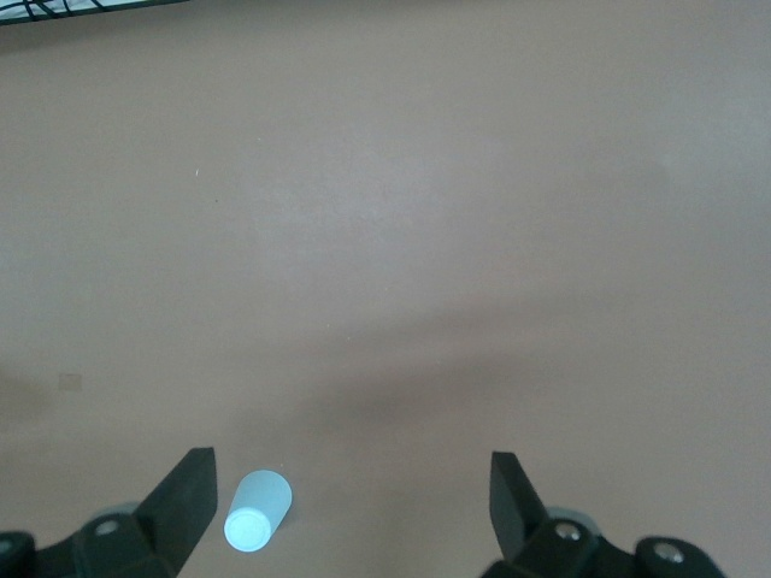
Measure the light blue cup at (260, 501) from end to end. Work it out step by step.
Actual size ~ 10.6 cm
Edges: (237, 549), (275, 472)
Size in the image = sqrt((275 - 237)**2 + (549 - 472)**2) = 86 px
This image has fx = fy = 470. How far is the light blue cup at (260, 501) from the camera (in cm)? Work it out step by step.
Distance from the camera = focal length * actual size / size in the image = 470 * 10.6 / 86 = 57.9 cm
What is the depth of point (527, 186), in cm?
60.9
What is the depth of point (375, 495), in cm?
64.2
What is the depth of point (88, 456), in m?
0.630
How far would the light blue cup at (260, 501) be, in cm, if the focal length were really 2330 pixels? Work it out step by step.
Distance from the camera = focal length * actual size / size in the image = 2330 * 10.6 / 86 = 287.2 cm
